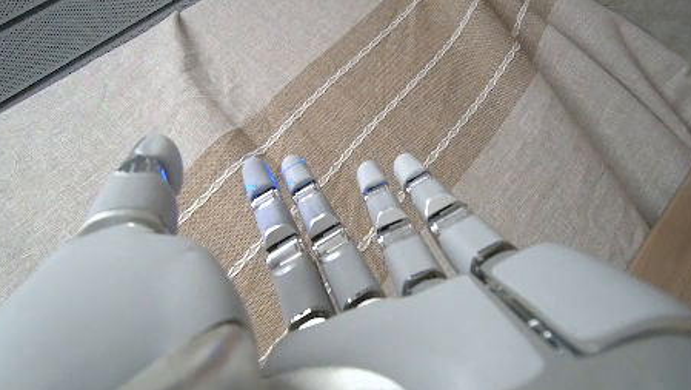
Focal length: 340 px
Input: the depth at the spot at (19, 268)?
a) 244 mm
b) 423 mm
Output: b
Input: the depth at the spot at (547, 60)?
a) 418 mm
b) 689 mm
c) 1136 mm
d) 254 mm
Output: b
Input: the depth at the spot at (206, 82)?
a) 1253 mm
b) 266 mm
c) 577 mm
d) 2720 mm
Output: c
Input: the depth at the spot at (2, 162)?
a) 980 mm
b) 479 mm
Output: b
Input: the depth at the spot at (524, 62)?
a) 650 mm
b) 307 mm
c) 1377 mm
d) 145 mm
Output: a
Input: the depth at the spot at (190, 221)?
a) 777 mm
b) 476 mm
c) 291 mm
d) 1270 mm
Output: b
